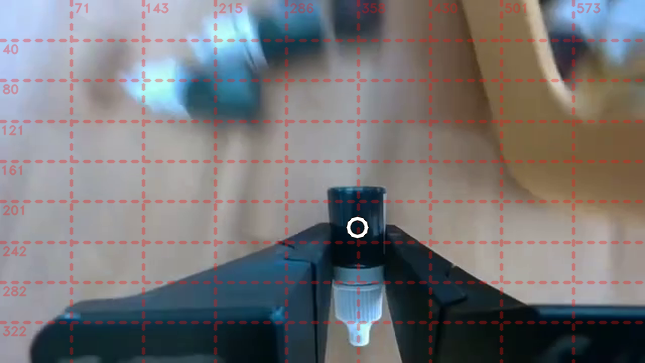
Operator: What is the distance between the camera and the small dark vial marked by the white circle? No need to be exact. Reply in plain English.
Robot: Looking through the camera, the small dark vial marked by the white circle is about 90 mm away.
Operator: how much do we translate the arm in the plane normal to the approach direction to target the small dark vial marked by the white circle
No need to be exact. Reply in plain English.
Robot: Aiming the tool tip at the small dark vial marked by the white circle without moving forward requires 2 mm to the left and 12 mm up.
